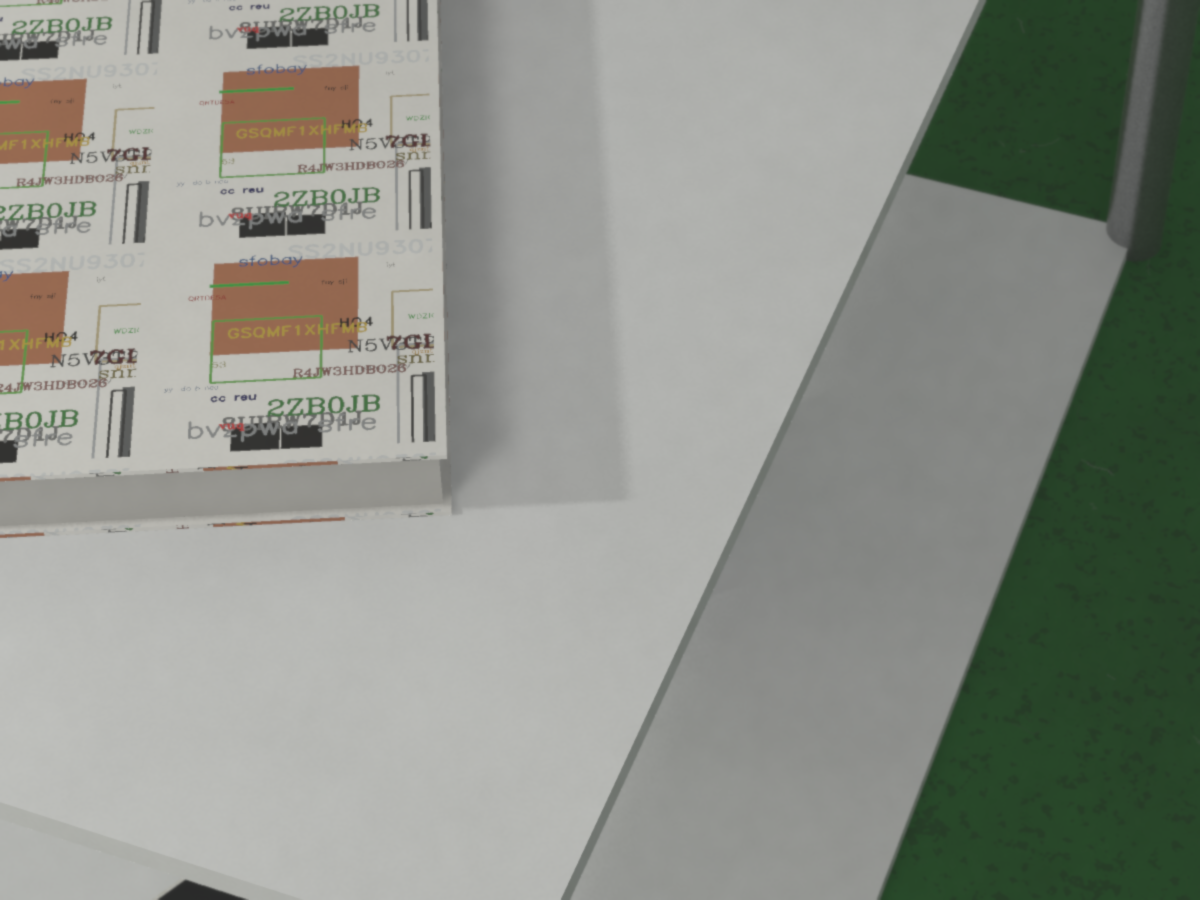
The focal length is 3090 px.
The estimated depth of the spot at pixel (x=723, y=851) from the camera is 34.6 inches.
The estimated depth of the spot at pixel (x=218, y=895) from the camera is 33.9 inches.
The estimated depth of the spot at pixel (x=81, y=565) from the camera is 21.9 inches.
The estimated depth of the spot at pixel (x=1018, y=308) from the camera is 40.1 inches.
The estimated depth of the spot at pixel (x=916, y=822) from the camera is 35.1 inches.
The estimated depth of the spot at pixel (x=621, y=876) from the camera is 34.4 inches.
From the spot at pixel (x=771, y=397) to the spot at pixel (x=1018, y=308) it is 17.9 inches.
